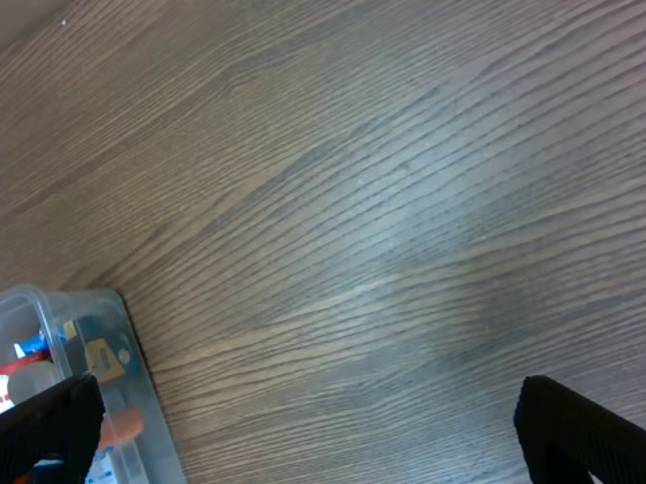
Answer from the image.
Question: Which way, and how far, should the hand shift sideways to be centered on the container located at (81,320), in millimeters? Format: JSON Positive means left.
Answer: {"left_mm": 186}

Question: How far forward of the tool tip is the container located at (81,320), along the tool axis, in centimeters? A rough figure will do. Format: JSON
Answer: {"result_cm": 23}

